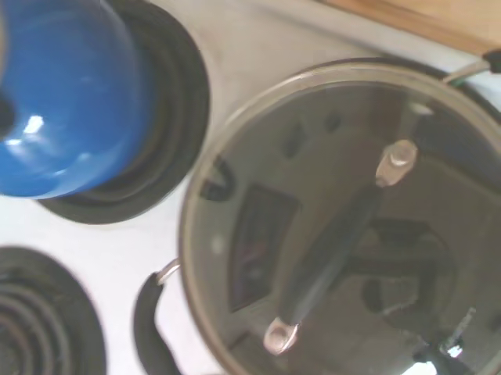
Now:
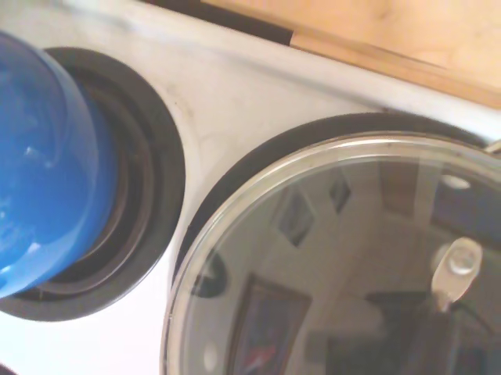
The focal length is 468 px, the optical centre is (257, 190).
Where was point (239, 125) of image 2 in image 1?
[259, 67]
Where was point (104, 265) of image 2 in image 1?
[143, 179]
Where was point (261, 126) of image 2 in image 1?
[277, 68]
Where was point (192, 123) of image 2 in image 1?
[219, 64]
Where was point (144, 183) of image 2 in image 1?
[177, 114]
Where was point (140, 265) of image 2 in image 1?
[171, 181]
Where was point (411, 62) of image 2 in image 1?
[412, 14]
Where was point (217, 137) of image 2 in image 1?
[239, 76]
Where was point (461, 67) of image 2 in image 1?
[457, 20]
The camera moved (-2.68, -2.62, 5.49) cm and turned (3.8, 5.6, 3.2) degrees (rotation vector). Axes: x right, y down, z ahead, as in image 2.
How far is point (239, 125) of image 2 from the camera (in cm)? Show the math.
In image 1: (259, 67)
Lens distortion: small
With the camera's turn undone = (259, 67) rotated by (-3.8, -5.6, -3.2) degrees = (207, 100)
Shift in x = 207 − 239 = -32 px
Pixels from centre = 207 − 257 = -50 px
Depth = (focal length × move right − pixels from centre × move ahead) / shift = (468 × (-2.68) − (-50) × 5.49) / (-32) = (-1254.24 − (-274.5)) / (-32) = -979.74 / (-32) = 30.6 cm
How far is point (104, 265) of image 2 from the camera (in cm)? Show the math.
In image 1: (143, 179)
Lens distortion: small
With the camera's turn undone = (143, 179) rotated by (-3.8, -5.6, -3.2) degrees = (93, 218)
Shift in y = 218 − 265 = -47 px
Pixels from centre = 218 − 190 = 28 px
Depth = (focal length × move down − pixels from centre × move ahead) / shift = (468 × (-2.62) − 28 × 5.49) / (-47) = (-1226.16 − 153.72) / (-47) = -1379.88 / (-47) = 29.4 cm
